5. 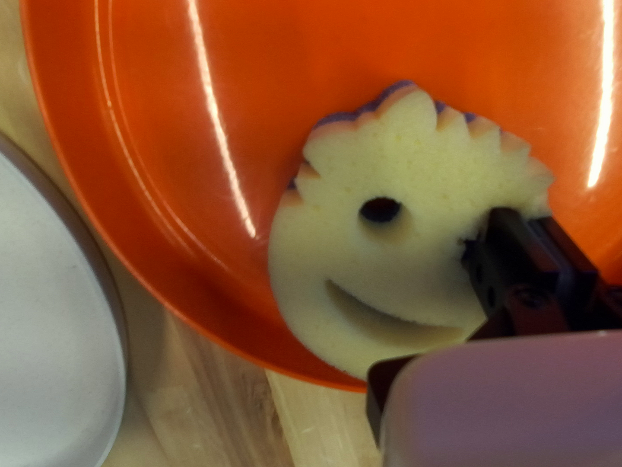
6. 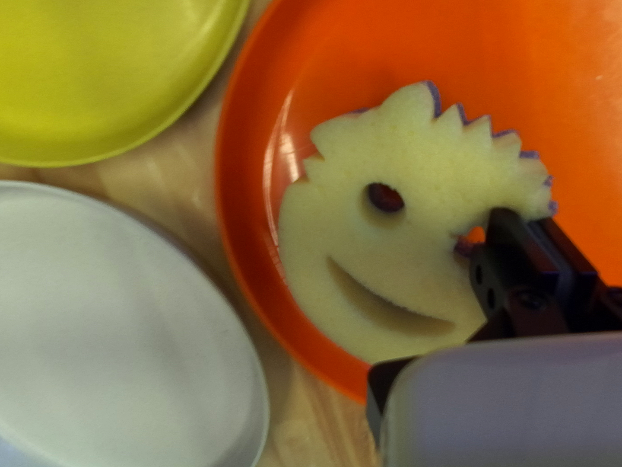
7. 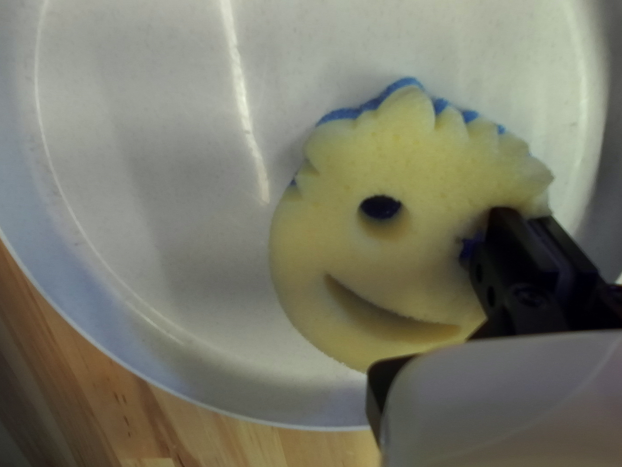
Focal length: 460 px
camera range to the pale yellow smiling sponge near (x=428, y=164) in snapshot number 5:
14 cm
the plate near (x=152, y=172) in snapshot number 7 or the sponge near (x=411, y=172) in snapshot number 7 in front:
the sponge
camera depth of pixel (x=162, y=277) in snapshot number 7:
22 cm
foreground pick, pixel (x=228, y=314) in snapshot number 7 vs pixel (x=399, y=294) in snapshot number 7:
pixel (x=399, y=294) in snapshot number 7
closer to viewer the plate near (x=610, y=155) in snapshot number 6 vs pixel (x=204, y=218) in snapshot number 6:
the plate near (x=610, y=155) in snapshot number 6
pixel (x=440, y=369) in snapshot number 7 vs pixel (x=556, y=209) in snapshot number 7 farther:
pixel (x=556, y=209) in snapshot number 7
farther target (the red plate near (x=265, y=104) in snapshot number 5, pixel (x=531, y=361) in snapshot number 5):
the red plate near (x=265, y=104) in snapshot number 5
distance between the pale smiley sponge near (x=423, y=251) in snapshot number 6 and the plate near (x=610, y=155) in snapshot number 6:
11 cm
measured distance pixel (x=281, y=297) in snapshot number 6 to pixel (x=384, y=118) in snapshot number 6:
13 cm
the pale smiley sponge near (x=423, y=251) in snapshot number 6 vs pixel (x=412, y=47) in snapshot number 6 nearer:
the pale smiley sponge near (x=423, y=251) in snapshot number 6
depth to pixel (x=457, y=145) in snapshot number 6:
14 cm
